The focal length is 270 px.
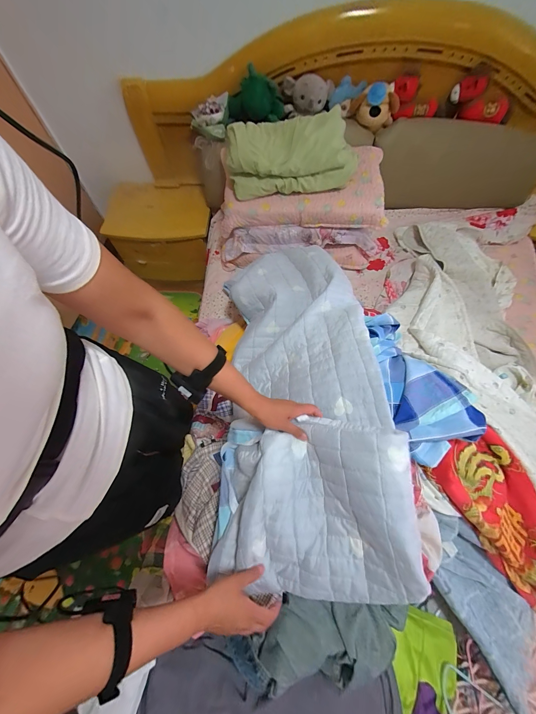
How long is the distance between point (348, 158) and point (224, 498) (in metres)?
1.158

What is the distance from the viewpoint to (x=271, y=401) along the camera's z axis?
51.5 centimetres

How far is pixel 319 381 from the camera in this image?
62.8 cm

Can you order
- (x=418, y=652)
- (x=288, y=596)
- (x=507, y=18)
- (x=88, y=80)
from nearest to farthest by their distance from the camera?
(x=288, y=596)
(x=418, y=652)
(x=507, y=18)
(x=88, y=80)

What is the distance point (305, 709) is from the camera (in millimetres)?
501

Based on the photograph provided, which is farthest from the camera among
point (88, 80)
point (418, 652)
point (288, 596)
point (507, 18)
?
point (88, 80)

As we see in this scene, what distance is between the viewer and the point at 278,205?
3.428 feet

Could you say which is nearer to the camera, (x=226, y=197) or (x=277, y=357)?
(x=277, y=357)

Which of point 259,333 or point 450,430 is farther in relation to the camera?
point 259,333

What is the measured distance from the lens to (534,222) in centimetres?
128.4

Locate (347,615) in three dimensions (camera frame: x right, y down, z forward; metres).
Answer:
(0.143, 0.470, 0.498)

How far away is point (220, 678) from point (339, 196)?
1.381 meters

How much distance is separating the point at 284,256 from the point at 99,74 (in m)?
1.156

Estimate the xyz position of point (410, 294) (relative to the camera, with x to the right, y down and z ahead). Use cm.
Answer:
(55.8, -24.9, 105.5)

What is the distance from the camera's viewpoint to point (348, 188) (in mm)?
1011

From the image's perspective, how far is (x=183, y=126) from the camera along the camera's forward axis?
1.260 m

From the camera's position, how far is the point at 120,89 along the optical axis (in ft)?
3.978

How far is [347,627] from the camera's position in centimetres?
48.8

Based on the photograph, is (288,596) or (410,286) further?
(410,286)

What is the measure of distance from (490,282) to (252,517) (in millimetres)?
1240

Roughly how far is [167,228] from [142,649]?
5.415 feet

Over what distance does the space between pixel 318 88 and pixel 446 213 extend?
82.7 cm

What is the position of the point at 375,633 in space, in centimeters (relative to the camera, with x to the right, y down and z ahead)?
(19.5, 50.1, 49.8)
